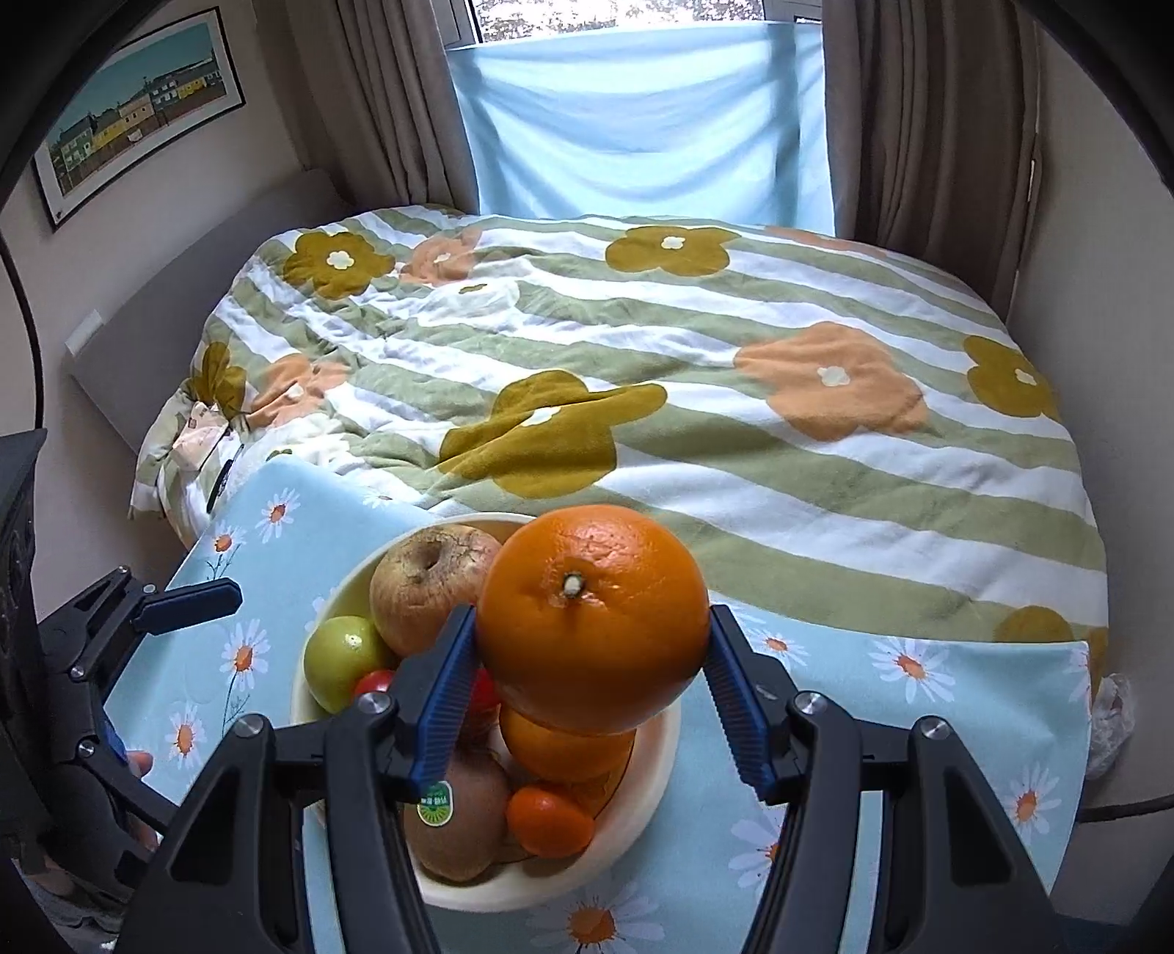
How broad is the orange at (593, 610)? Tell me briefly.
Around 0.06 m across.

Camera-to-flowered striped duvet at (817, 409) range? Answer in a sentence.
It's 0.51 m away.

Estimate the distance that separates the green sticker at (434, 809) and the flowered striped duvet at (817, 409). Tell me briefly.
0.56 m

